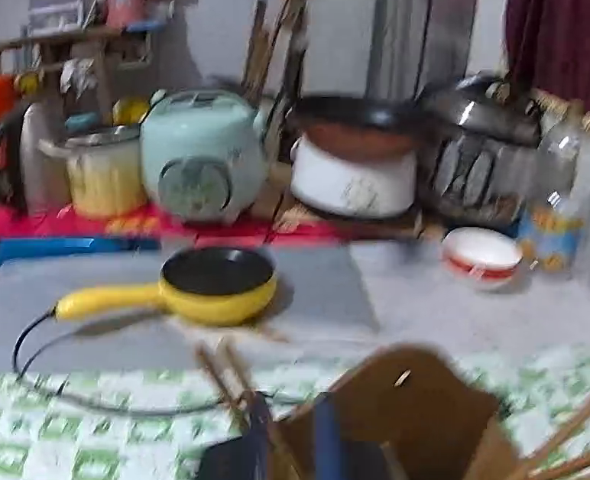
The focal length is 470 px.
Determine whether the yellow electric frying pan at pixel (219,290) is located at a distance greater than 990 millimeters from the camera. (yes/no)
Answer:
No
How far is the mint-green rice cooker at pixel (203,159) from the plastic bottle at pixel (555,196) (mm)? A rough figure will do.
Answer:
I'd say 564 millimeters.
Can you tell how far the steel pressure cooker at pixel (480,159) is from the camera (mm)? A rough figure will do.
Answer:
It's about 774 millimeters away.
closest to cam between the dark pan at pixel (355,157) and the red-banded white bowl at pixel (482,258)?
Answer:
Looks like the red-banded white bowl.
